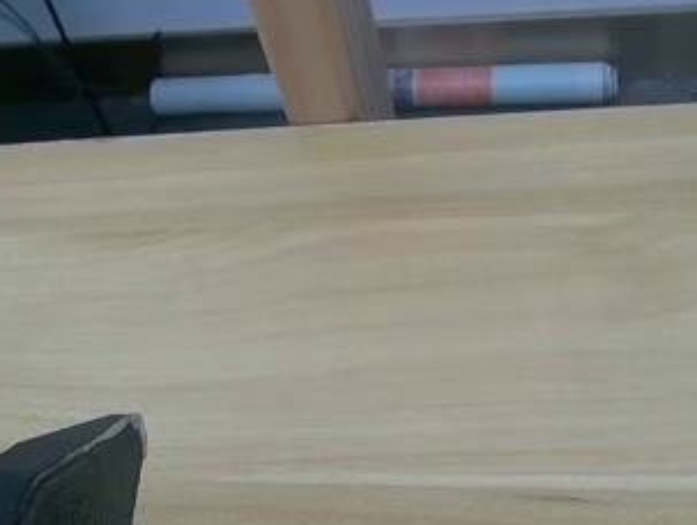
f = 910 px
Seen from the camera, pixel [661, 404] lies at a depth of 179 mm.
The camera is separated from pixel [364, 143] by 244 mm.
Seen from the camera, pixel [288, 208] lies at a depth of 236 mm.
